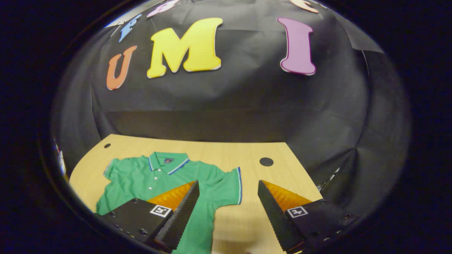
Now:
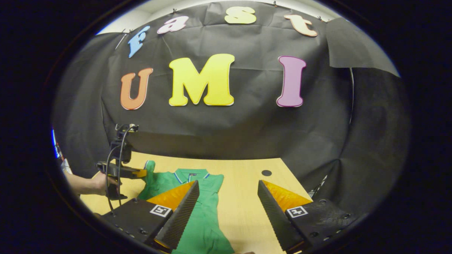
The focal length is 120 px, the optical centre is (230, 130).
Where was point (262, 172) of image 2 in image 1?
[261, 160]
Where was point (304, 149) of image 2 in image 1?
[316, 133]
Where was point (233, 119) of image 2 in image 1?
[220, 86]
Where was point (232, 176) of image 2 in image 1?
[220, 164]
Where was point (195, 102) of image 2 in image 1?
[174, 70]
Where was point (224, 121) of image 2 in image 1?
[209, 89]
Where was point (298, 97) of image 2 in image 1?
[309, 63]
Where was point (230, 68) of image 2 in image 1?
[216, 29]
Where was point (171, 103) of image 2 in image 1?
[149, 75]
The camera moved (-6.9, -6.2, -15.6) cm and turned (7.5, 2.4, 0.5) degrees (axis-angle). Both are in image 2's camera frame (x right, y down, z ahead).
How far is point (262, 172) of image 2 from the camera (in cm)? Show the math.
Match in image 1: (261, 160)
Lens distortion: too large to triangulate
Depth ≈ 57.4 cm
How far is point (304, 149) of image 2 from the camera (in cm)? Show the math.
Match in image 1: (316, 133)
Lens distortion: too large to triangulate
Depth ≈ 62.5 cm
